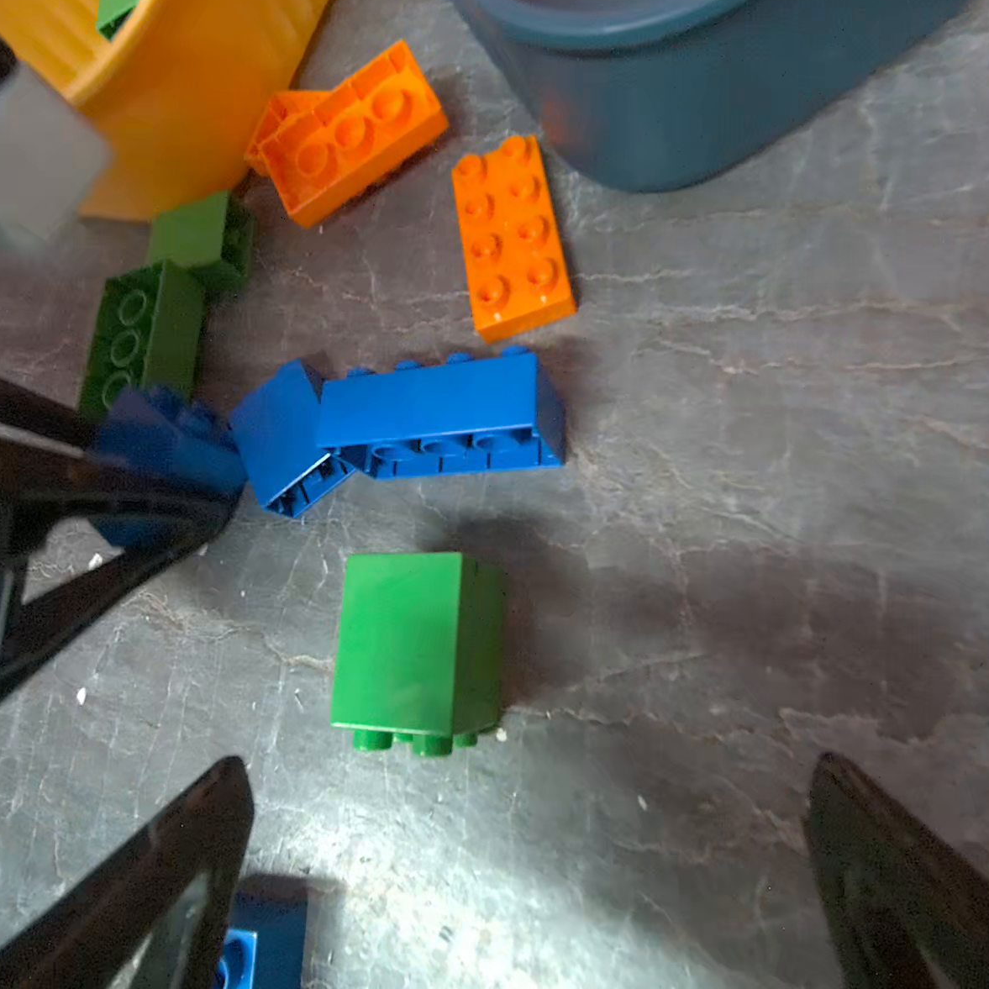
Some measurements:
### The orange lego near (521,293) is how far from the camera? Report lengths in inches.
7.0 inches

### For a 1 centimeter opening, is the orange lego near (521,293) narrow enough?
no

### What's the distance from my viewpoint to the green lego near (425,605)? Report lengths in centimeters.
13.4 centimeters

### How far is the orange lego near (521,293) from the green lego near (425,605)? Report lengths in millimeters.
95 millimeters

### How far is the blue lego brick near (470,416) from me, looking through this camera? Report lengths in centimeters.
14.5 centimeters

